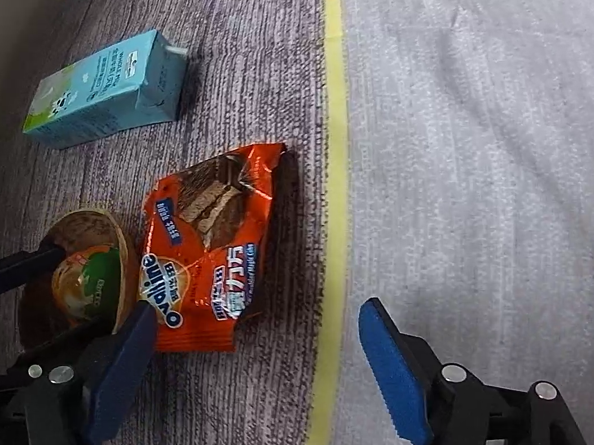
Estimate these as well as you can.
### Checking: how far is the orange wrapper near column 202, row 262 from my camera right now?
14.2 cm.

